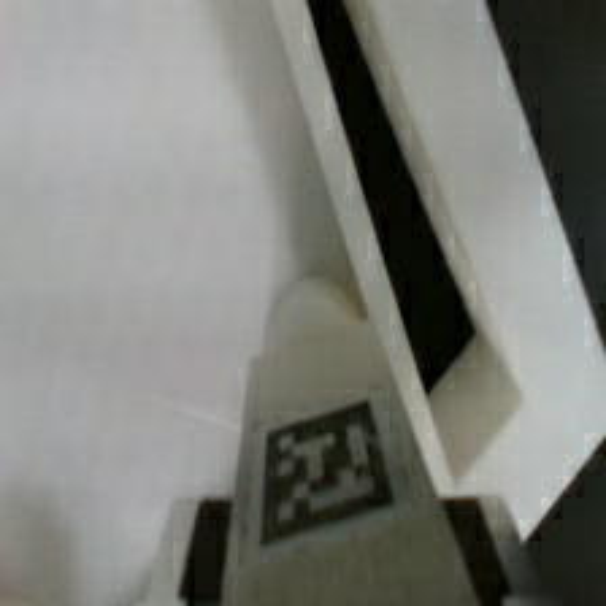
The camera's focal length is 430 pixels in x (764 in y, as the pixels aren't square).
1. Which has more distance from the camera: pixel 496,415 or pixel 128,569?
Pixel 128,569.
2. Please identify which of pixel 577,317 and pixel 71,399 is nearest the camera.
Pixel 577,317.
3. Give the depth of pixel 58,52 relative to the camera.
11.3 centimeters.
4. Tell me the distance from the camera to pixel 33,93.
11.4 centimeters.
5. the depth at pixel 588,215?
12.9 centimeters.
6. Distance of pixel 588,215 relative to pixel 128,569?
15.6 centimeters.
